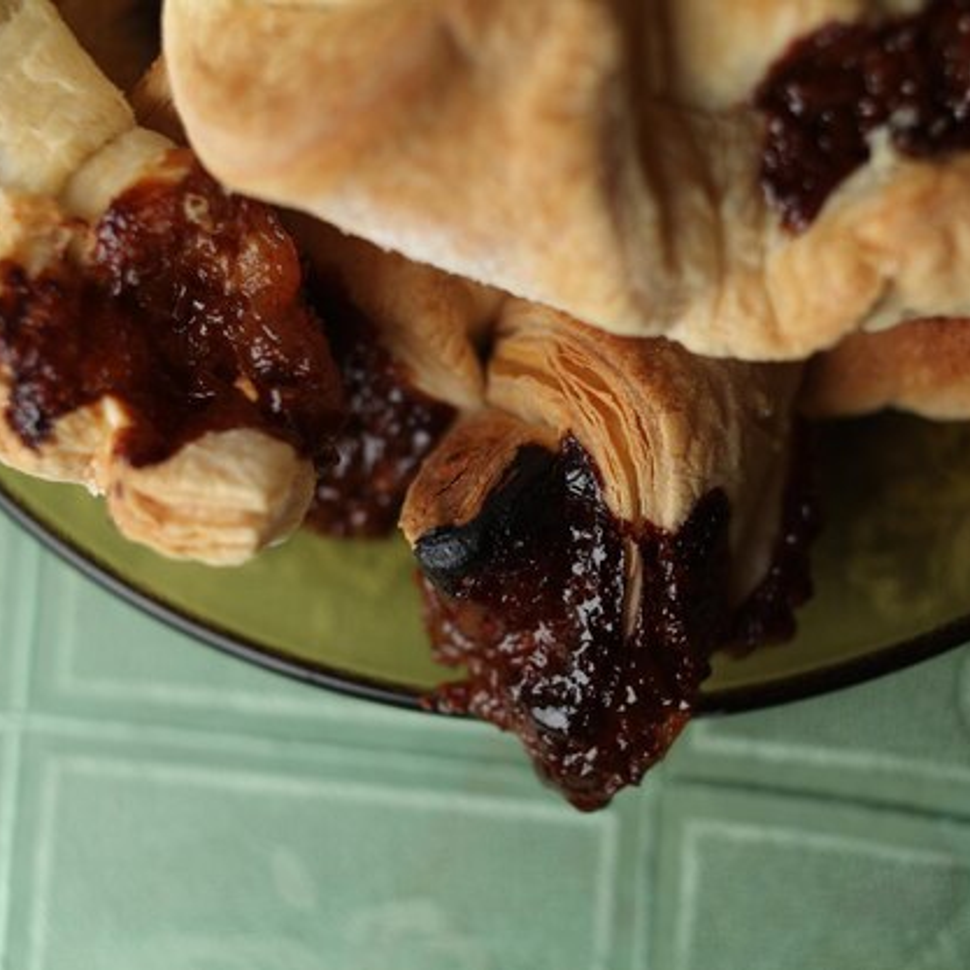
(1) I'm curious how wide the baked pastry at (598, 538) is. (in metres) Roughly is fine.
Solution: 0.05
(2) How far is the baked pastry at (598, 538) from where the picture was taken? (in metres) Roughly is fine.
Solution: 0.28
